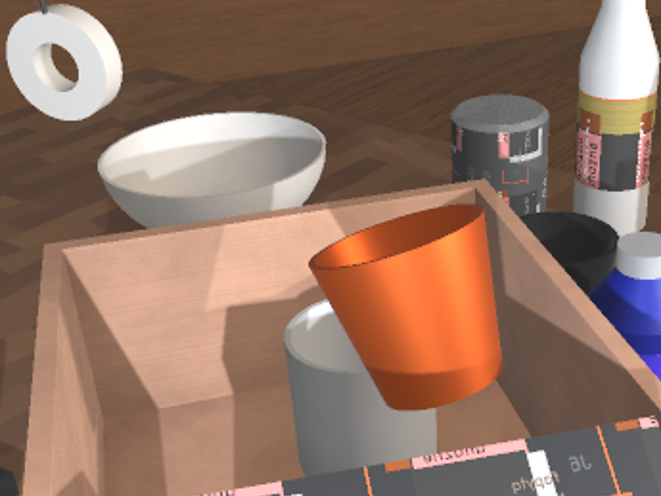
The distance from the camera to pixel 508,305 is 57.6 cm.
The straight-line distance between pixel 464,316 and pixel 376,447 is 11.6 cm.
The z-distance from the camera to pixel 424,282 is 43.0 cm.
